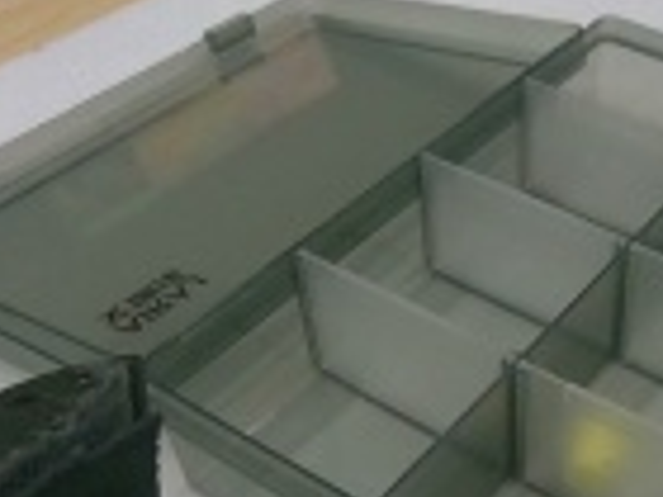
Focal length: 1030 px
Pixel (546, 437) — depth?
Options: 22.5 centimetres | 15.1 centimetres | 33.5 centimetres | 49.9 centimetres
22.5 centimetres
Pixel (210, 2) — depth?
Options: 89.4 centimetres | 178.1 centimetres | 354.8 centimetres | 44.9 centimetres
44.9 centimetres
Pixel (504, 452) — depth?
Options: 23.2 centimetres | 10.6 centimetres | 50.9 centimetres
23.2 centimetres
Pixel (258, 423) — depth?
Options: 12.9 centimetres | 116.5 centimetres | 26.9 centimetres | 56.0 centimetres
26.9 centimetres
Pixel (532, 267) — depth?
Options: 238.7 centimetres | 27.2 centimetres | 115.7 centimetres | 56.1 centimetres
27.2 centimetres
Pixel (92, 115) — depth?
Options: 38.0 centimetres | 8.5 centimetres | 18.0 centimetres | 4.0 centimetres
38.0 centimetres
